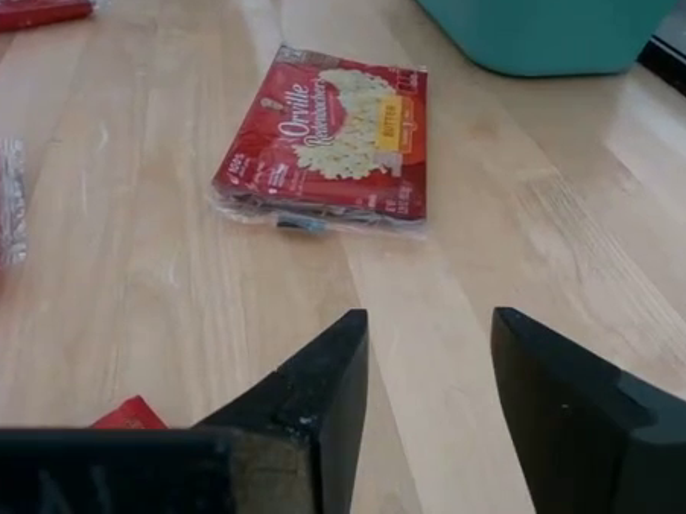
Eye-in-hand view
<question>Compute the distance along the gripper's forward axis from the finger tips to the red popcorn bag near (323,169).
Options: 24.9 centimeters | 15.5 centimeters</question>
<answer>15.5 centimeters</answer>
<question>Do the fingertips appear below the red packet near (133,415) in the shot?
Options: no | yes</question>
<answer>no</answer>
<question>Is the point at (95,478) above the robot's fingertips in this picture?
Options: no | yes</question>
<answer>no</answer>
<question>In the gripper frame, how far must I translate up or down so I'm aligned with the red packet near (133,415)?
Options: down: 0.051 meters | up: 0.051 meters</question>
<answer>down: 0.051 meters</answer>
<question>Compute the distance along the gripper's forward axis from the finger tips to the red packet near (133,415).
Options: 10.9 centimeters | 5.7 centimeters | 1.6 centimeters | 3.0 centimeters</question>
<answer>3.0 centimeters</answer>
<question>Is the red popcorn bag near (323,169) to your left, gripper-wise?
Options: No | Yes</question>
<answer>Yes</answer>
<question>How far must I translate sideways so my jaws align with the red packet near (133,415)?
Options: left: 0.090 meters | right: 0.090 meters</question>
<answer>left: 0.090 meters</answer>
